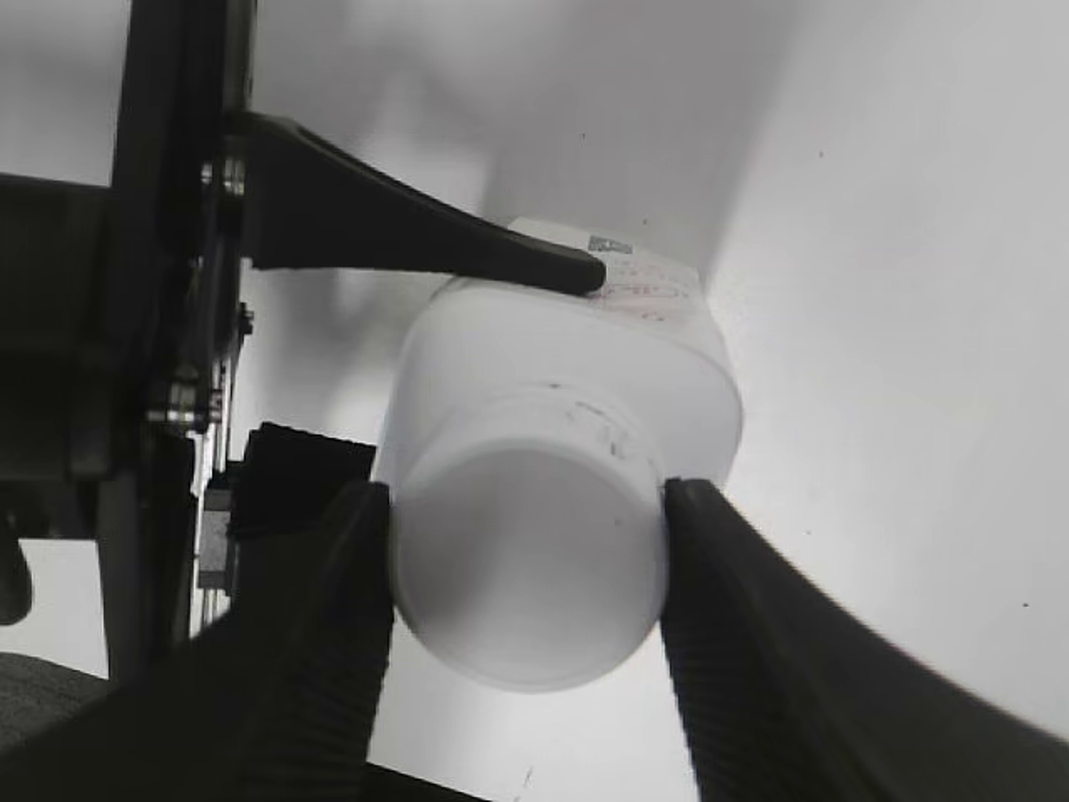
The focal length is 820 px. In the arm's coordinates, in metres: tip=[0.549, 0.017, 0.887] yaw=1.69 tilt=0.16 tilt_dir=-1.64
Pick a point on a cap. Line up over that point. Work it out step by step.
Cap: at (526, 562)
Going straight down, the gripper lands at: (530, 542)
Offset right in the image ≈ 0.002 m
Offset up in the image ≈ 0.008 m, ignoring height (the point only appears below the landing spot because of the viewpoint)
Image right, in the arm's axes = (cos(yaw), sin(yaw)) = (cos(1.69), sin(1.69)) = (-0.119, 0.993)
Image up, in the arm's axes = (-sin(yaw), cos(yaw)) = (-0.993, -0.119)
Move = offset right × image right + offset up × image up = 0.002 × (-0.119, 0.993) + 0.008 × (-0.993, -0.119) = (-0.008, 0.001) m
Target = tip + move = (0.549, 0.017) + (-0.008, 0.001) = (0.541, 0.018) m
Distance to move = √((-0.008)² + 0.001²) = 0.008 m
Lined up before the move (within 0.02 m)? 0.008 < 0.02, so yes
